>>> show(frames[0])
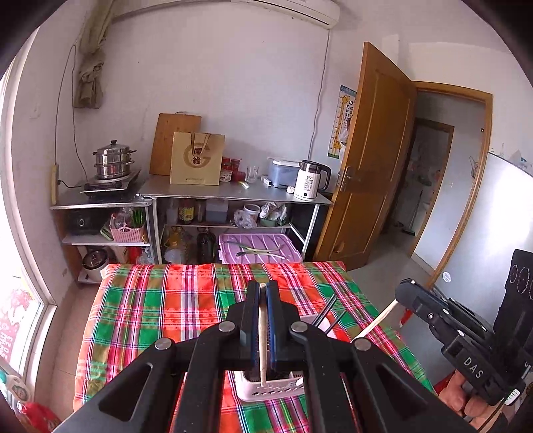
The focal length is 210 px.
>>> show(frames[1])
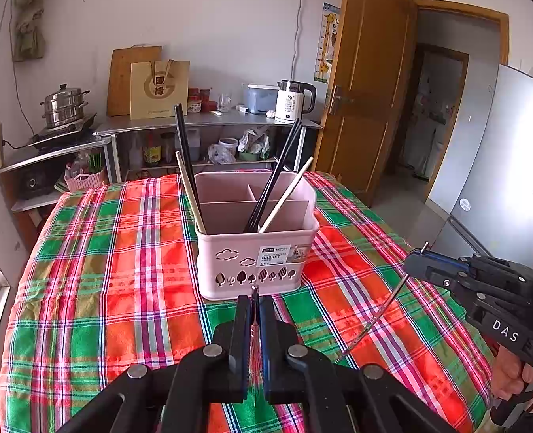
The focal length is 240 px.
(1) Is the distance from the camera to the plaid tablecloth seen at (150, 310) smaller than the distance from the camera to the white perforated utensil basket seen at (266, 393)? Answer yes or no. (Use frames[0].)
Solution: No
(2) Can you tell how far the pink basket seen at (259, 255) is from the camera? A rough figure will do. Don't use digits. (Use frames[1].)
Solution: Twenty-nine centimetres
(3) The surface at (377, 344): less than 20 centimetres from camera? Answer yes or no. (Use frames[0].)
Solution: No
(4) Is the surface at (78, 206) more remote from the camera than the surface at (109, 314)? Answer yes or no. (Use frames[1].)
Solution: Yes
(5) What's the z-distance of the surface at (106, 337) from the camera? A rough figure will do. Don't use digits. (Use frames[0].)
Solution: Thirty centimetres
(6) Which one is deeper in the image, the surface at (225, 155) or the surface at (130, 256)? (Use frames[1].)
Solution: The surface at (225, 155)
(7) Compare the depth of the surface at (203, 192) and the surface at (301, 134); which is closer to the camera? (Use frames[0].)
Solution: The surface at (203, 192)
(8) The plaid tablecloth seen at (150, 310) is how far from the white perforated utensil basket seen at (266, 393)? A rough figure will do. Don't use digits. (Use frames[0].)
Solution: Thirty-two centimetres
